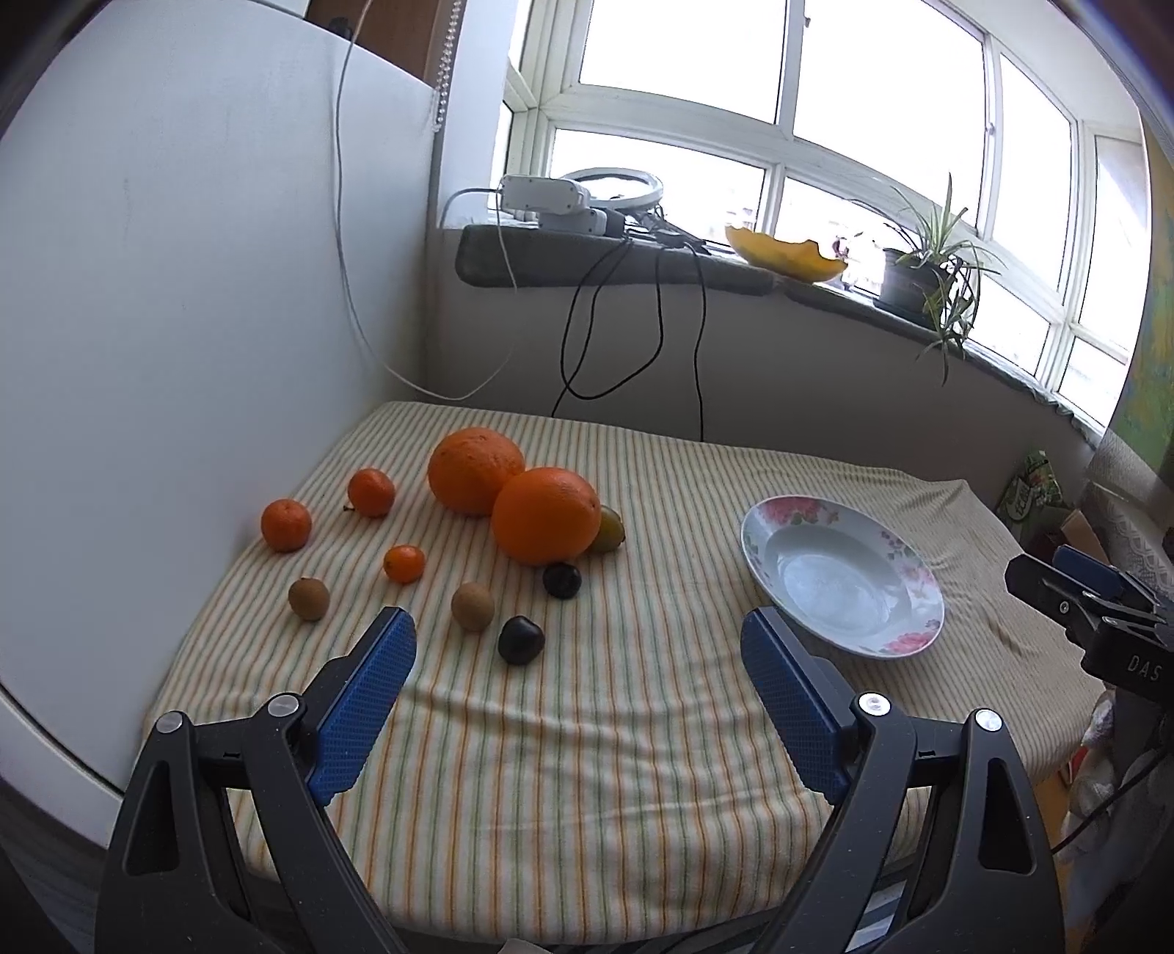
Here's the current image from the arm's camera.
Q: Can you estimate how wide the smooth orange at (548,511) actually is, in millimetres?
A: Approx. 69 mm.
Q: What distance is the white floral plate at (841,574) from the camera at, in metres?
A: Approx. 0.315 m.
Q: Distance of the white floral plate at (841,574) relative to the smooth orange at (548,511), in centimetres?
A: Approx. 24.1 cm.
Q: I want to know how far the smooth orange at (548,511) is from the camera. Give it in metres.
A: Approx. 0.271 m.
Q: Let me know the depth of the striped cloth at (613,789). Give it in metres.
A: Approx. 0.173 m.
